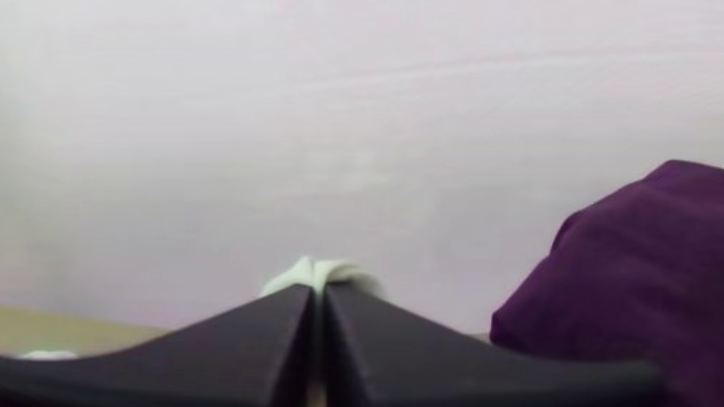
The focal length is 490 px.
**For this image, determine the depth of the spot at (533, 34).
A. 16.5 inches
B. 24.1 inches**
A

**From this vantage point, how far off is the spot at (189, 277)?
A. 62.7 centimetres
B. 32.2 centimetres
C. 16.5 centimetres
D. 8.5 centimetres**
A

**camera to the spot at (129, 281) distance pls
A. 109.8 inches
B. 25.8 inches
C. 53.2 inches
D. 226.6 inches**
B

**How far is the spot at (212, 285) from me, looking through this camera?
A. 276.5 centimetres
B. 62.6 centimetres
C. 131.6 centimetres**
B

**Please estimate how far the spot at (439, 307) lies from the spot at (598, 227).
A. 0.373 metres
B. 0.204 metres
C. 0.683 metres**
A

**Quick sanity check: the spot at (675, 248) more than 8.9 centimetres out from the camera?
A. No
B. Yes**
B

